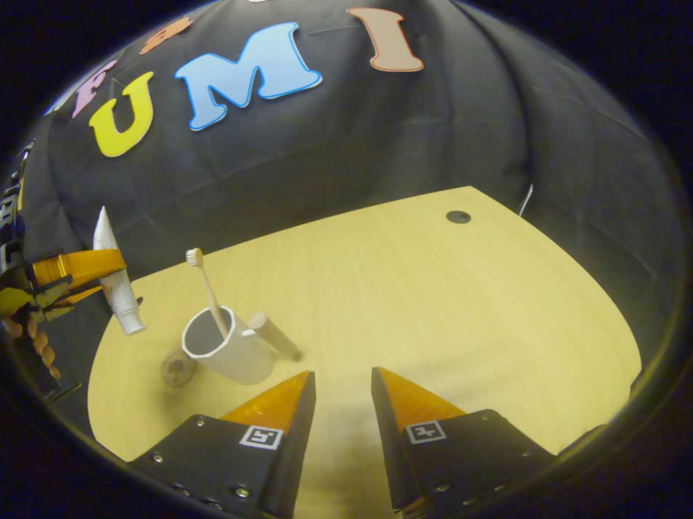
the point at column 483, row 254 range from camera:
36.8 cm
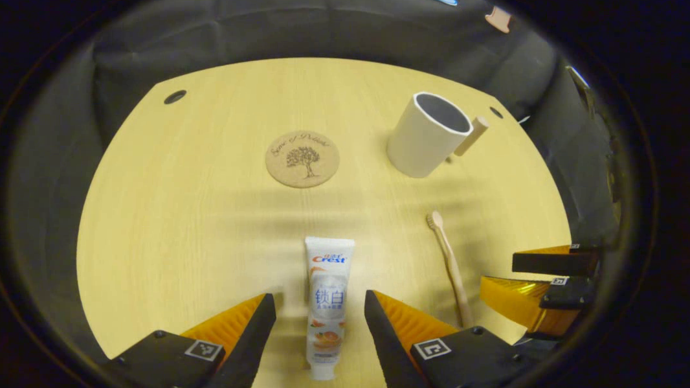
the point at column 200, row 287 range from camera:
15.6 cm
